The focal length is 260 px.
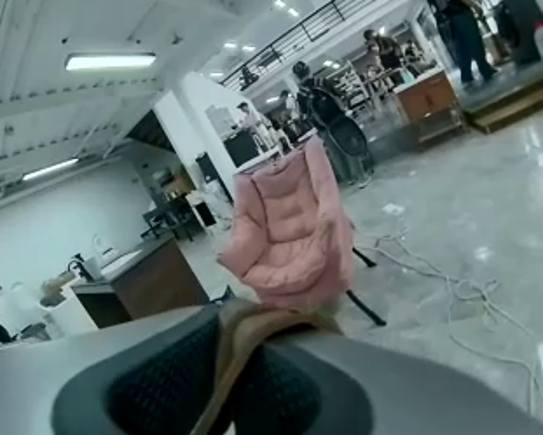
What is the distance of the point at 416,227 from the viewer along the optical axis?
5.558 feet

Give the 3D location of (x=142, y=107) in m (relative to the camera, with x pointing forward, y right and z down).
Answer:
(4.118, -2.307, -1.984)

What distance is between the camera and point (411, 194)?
6.951ft

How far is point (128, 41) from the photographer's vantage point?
7.865 feet

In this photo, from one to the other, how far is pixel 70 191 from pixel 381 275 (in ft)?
17.669

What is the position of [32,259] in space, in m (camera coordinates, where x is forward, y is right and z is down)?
(3.695, -4.352, 0.934)

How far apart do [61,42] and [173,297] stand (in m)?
2.634

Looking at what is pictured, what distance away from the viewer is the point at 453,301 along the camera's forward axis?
1.056 meters

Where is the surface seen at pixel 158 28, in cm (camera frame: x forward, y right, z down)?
(252.5, -132.3, -230.6)

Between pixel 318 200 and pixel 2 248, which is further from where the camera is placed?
pixel 2 248

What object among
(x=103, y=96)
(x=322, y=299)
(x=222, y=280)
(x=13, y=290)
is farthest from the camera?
(x=13, y=290)

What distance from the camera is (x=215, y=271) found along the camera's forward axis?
9.048 feet

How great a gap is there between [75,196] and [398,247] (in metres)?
5.376

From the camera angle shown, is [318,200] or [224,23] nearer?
[318,200]

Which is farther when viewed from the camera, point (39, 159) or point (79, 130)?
point (79, 130)

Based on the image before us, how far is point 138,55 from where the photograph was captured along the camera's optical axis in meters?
2.367

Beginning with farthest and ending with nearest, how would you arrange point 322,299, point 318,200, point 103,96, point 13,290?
point 13,290 → point 103,96 → point 318,200 → point 322,299

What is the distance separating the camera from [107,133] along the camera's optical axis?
4.160 m

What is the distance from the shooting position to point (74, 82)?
97.98 inches

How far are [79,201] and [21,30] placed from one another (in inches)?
148.74

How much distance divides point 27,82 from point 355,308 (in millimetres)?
3643

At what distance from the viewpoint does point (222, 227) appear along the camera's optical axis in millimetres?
4212

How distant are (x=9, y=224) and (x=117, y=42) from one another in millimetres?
3980
